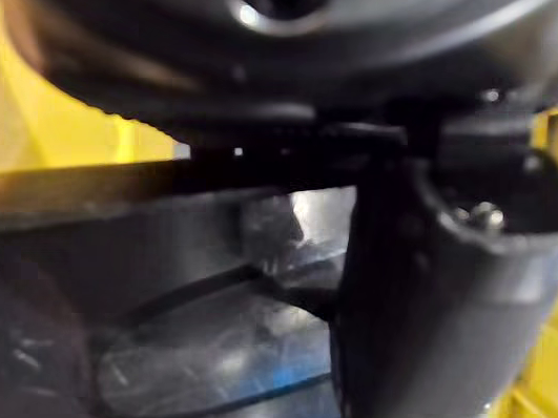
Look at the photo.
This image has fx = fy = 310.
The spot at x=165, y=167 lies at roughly 0.078 m from the camera.
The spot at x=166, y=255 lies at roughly 0.076 m from the camera.
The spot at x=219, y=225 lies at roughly 0.077 m from the camera.
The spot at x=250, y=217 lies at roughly 0.079 m from the camera.
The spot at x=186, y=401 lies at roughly 0.089 m from the camera.
